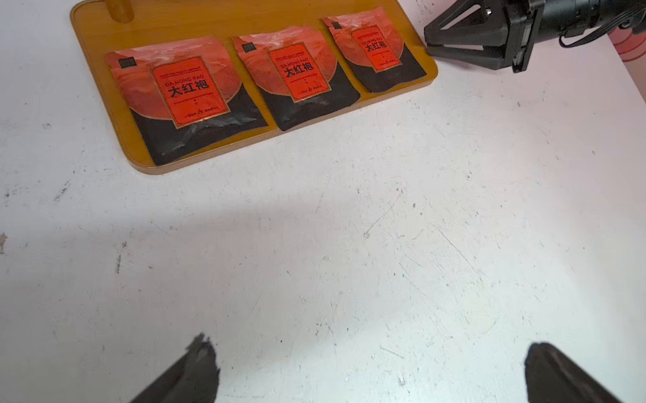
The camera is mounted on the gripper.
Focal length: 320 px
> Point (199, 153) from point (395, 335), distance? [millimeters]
The distance of point (199, 153) from point (395, 335) is about 188 mm.
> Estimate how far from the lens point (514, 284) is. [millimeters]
The image puts point (514, 284) at a depth of 283 mm.
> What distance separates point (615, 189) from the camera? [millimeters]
The depth of point (615, 189) is 368 mm.
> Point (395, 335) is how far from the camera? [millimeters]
From the lens, point (395, 335) is about 243 mm away.
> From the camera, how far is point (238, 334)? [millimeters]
Point (238, 334) has a depth from the camera of 220 mm.
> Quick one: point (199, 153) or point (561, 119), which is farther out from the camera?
Depth comparison of point (561, 119) and point (199, 153): the farther is point (561, 119).
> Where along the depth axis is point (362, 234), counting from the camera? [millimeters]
From where the picture was taken, point (362, 234) is about 262 mm away.
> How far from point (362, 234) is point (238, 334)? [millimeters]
distance from point (238, 334) to point (362, 234) is roughly 108 mm
